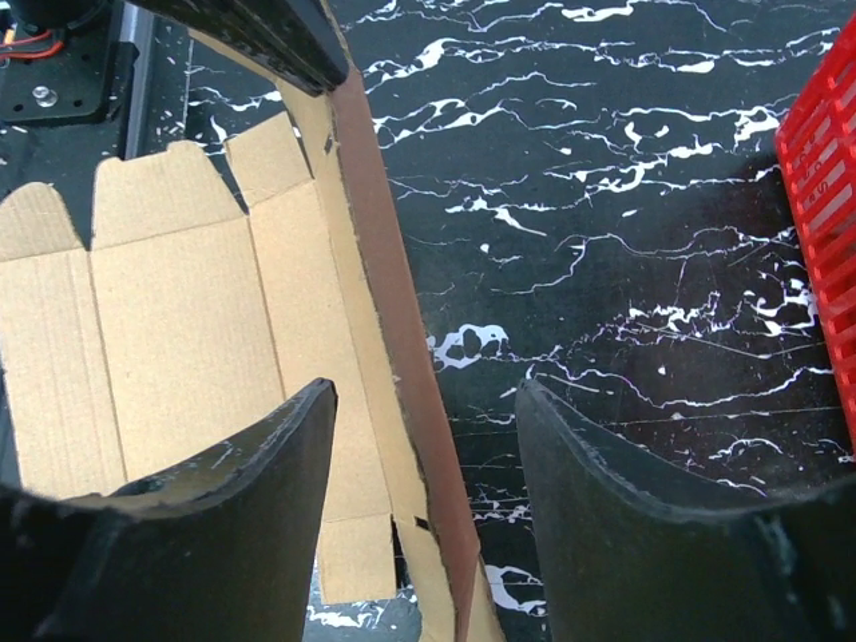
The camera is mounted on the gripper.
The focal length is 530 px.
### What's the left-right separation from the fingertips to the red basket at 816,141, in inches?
Best guess: 8.6 in right.

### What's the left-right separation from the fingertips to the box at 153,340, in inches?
Best guess: 6.3 in left.

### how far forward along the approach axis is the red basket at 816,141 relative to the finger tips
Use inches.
7.3 in in the pointing direction.

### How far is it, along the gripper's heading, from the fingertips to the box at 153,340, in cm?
10.6 cm in the pointing direction.

